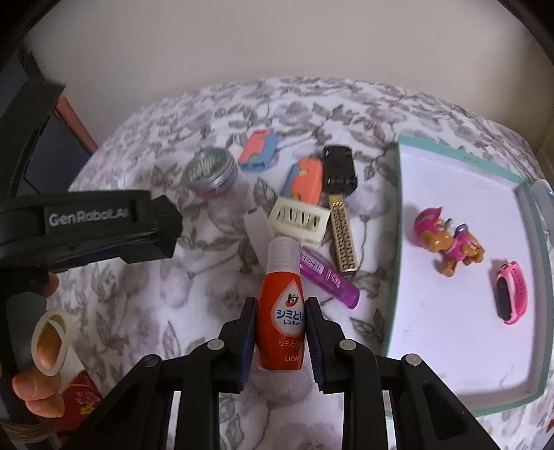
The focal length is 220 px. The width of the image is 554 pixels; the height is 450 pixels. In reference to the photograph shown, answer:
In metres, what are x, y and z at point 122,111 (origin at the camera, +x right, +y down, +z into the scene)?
(-0.735, -0.569, 0.762)

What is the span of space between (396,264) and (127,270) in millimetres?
314

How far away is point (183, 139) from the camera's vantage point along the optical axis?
15.01 inches

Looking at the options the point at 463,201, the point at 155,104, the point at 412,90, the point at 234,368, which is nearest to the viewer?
the point at 234,368

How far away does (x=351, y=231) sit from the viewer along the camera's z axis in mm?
208

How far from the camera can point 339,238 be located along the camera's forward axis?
0.187 meters

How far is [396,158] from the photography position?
23.5 cm

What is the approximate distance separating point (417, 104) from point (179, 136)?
18.72 inches

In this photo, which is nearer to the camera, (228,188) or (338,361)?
(338,361)

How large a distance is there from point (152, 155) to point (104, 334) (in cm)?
34.5

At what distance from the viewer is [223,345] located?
7.3cm

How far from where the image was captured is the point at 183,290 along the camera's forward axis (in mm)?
212

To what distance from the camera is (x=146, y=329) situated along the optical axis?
19.4 cm

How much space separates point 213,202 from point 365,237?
18.3 cm

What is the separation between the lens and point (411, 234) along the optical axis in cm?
19.0

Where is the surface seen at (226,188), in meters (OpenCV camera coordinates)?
(-0.063, -0.047, 0.269)

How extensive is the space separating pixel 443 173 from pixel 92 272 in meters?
0.533

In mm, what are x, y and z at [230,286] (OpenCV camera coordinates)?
(-45, 59, 205)

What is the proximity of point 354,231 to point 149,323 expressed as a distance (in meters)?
0.242

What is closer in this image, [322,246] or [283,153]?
[322,246]

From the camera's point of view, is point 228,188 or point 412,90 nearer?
point 228,188

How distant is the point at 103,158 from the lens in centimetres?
49.2

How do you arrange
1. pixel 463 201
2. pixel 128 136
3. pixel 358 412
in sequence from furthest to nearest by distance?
1. pixel 128 136
2. pixel 463 201
3. pixel 358 412
